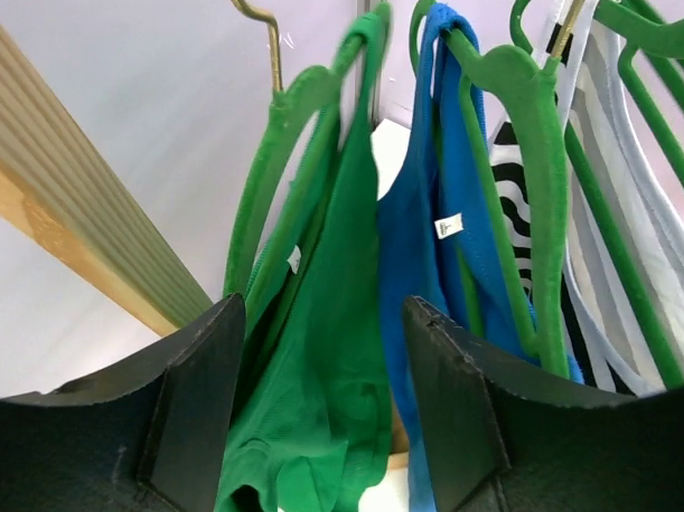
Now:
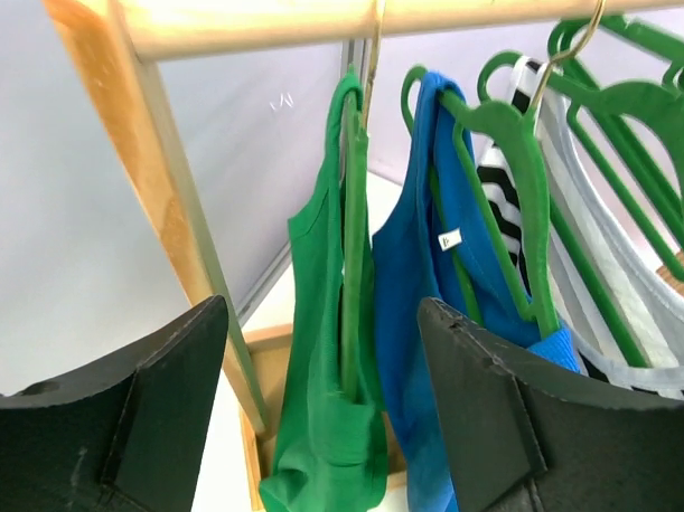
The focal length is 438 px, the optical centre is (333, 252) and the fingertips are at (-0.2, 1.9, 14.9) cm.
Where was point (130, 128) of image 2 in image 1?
out of view
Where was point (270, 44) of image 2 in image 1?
out of view
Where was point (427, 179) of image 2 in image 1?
[430, 145]
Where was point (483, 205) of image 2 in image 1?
[487, 187]
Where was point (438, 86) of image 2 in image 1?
[443, 24]
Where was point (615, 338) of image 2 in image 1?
[652, 354]
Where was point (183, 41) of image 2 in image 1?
out of view
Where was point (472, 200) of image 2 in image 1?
[477, 179]
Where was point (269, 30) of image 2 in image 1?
out of view
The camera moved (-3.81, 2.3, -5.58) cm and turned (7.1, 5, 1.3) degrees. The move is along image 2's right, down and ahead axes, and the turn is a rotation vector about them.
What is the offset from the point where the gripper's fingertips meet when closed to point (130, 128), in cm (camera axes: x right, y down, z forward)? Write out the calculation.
Same point in image 1: out of view, so can't triangulate
Estimated depth ≈ 14.7 cm
Right of the camera = (x − centre x) × depth / focal length = (130 − 333) × 14.7 / 438 = -6.8 cm
Down from the camera = (y − centre y) × depth / focal length = (128 − 252) × 14.7 / 438 = -4.2 cm
Offset = (right, down, depth) − fingertips = (-6.8, -4.2, 14.7) − (-0.2, 1.9, 14.9) = (-6.6, -6.1, -0.2) cm
Between the fingers? no
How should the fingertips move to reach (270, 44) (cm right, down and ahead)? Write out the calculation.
Same point in image 1: out of view, so can't triangulate
Estimated depth ≈ 14.5 cm
Right of the camera = (x − centre x) × depth / focal length = (270 − 333) × 14.5 / 438 = -2.1 cm
Down from the camera = (y − centre y) × depth / focal length = (44 − 252) × 14.5 / 438 = -6.9 cm
Offset = (right, down, depth) − fingertips = (-2.1, -6.9, 14.5) − (-0.2, 1.9, 14.9) = (-1.9, -8.8, -0.4) cm
Between the fingers? no
